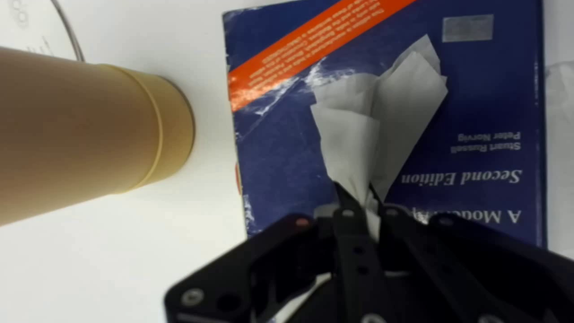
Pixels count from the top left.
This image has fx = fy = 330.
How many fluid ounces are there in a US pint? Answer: 16 fluid ounces
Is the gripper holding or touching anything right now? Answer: Yes, it appears to be gripping a crumpled white tissue.
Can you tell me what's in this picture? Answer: A black gripper is over a dark blue book with an orange stripe on a white surface, with a crumpled white tissue at its jaws and a tan cylindrical object to the left.
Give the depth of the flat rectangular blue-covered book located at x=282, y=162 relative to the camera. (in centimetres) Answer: Around 21.7cm.
